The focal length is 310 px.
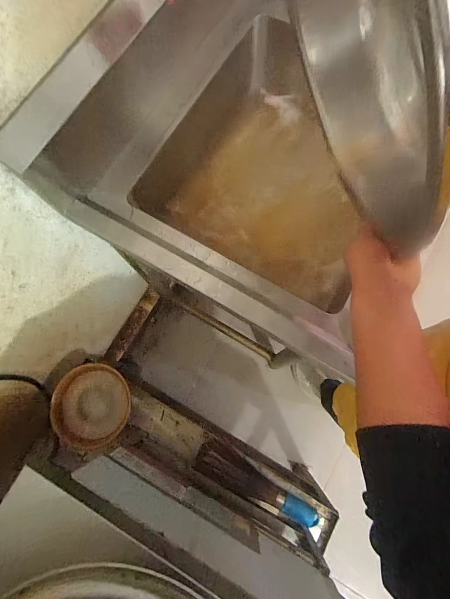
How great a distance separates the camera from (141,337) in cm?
124.3

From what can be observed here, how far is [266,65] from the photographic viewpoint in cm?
69.7

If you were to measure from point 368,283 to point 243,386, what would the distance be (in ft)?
3.101

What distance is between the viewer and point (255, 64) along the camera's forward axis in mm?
690

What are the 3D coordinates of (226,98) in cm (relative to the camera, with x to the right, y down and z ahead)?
(0.4, -46.2, 72.0)

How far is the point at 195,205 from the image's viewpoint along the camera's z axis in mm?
705

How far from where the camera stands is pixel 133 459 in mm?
608

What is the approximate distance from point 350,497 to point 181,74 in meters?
1.247

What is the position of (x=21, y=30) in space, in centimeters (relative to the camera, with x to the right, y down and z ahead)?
(-25.5, -33.7, 39.6)

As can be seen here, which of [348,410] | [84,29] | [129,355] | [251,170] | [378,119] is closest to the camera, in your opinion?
[378,119]

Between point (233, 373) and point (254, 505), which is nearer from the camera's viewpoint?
point (254, 505)

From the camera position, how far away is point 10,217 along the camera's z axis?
1.676 feet

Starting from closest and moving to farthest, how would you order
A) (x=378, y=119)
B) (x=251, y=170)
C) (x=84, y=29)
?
(x=378, y=119)
(x=84, y=29)
(x=251, y=170)

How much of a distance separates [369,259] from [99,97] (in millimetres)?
484

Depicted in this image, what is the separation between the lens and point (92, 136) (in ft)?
1.736

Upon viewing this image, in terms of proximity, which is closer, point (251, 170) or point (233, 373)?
point (251, 170)

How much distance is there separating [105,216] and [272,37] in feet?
1.711

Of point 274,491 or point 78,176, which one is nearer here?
point 78,176

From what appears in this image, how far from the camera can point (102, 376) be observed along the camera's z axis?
0.838 metres

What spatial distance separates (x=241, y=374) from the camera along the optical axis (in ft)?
4.123

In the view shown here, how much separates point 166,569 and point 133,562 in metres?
0.043

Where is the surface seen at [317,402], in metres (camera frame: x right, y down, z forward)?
(0.351, 0.392, 1.184)

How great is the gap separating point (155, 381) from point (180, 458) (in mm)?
463
